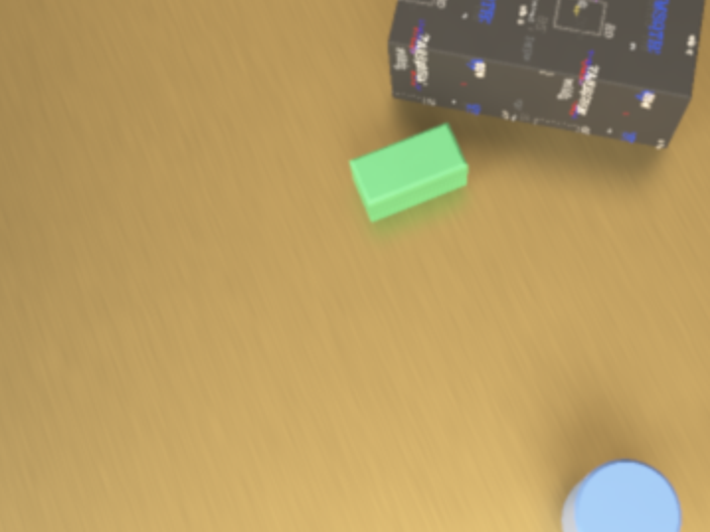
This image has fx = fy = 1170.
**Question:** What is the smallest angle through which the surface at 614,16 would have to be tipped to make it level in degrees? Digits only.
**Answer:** 0

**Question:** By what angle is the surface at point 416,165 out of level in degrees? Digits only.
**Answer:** 0

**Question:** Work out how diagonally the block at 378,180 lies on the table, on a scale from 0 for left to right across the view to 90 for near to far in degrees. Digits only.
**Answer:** 22

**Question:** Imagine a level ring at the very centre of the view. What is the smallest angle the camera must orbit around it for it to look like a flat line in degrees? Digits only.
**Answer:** 74

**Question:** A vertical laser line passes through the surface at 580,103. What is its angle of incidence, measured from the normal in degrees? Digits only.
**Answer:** 90

